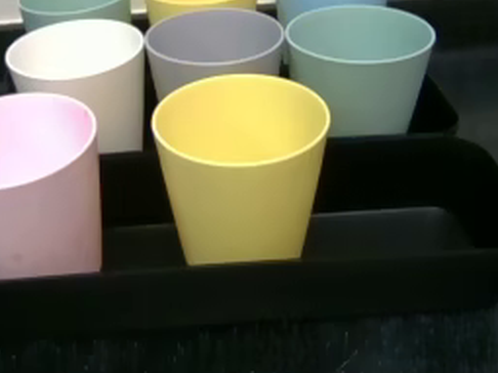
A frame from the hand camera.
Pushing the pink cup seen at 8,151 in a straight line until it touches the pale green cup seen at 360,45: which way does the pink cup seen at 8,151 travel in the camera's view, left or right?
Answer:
right
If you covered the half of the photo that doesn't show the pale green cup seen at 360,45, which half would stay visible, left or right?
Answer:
right
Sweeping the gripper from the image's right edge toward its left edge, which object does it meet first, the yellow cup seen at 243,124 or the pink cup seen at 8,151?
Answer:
the yellow cup
